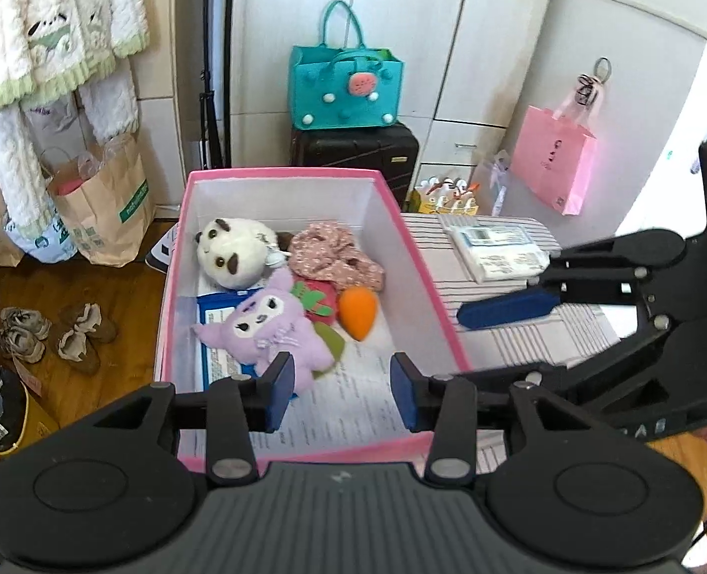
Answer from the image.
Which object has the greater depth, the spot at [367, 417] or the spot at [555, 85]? The spot at [555, 85] is more distant.
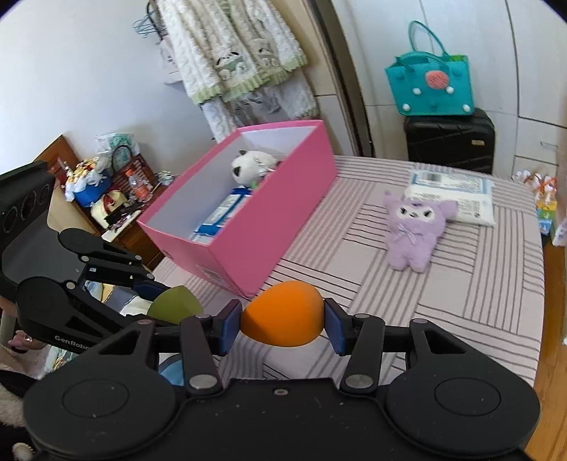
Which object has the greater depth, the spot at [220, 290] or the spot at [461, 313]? The spot at [220, 290] is more distant.
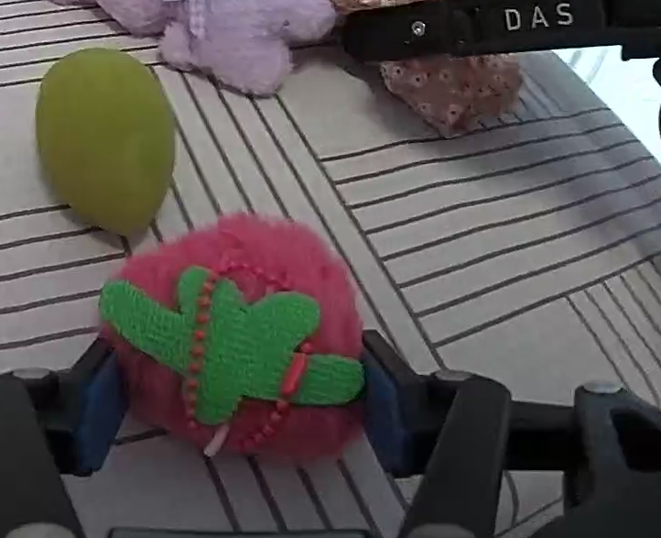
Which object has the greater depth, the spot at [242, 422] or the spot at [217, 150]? The spot at [217, 150] is more distant.
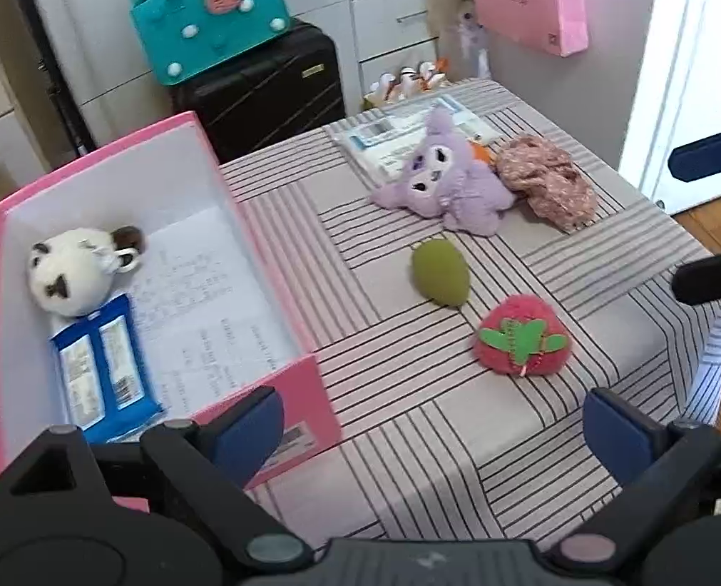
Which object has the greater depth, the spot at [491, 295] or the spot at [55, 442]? The spot at [491, 295] is more distant.
